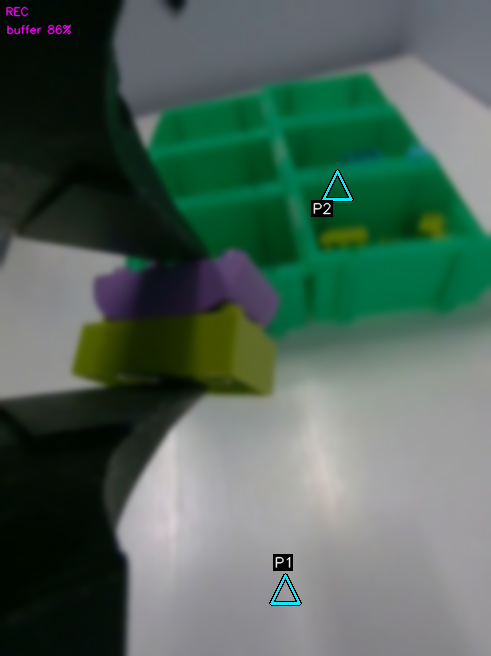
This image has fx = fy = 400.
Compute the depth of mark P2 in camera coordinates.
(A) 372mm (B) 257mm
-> (A) 372mm
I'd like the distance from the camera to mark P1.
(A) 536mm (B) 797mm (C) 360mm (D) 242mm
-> (D) 242mm
